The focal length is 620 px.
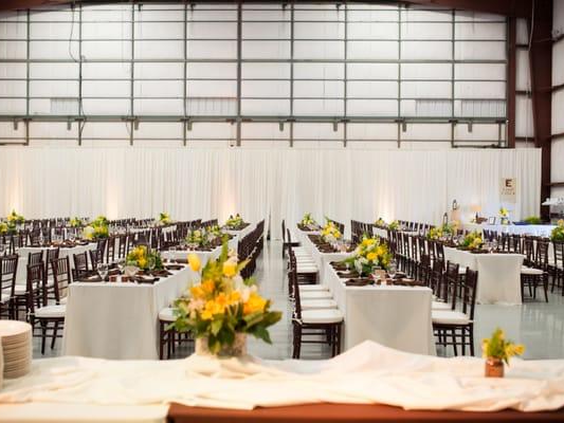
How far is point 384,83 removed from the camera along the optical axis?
72.3 feet

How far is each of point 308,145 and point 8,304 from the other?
644 inches

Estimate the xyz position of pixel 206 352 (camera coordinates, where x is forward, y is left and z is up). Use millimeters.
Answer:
(2481, 302, -567)

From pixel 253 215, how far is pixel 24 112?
353 inches

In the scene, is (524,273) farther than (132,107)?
No

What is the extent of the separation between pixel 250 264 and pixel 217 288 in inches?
377

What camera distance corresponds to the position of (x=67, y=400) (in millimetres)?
2240

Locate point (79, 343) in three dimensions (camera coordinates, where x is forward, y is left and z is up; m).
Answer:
(5.45, 1.79, -1.17)

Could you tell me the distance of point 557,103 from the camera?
21.0 meters

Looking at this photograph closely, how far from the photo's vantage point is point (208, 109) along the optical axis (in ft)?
72.3

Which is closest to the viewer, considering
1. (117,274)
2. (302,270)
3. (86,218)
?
(117,274)

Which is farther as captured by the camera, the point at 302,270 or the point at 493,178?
the point at 493,178

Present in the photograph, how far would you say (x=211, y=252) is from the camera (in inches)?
365

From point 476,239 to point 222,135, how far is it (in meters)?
13.6

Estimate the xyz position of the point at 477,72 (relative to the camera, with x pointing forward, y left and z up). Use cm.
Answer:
(2193, -691, 491)

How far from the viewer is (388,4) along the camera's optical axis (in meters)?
22.1

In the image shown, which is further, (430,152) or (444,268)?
(430,152)

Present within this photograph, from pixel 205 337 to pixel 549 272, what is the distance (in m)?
10.3

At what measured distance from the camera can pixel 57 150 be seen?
21961mm

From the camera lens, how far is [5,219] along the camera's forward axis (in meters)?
20.7

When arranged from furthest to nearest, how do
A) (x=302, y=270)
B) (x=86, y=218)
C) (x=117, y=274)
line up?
(x=86, y=218)
(x=302, y=270)
(x=117, y=274)

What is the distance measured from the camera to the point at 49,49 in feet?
72.5

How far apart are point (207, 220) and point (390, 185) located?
6701 mm
